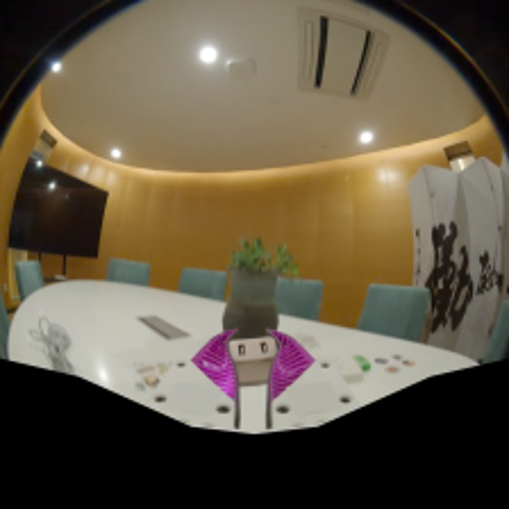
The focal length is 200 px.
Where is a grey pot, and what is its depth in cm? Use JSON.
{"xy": [251, 310], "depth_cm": 61.0}
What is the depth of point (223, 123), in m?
1.99
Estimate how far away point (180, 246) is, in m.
3.24
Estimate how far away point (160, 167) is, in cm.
294.1
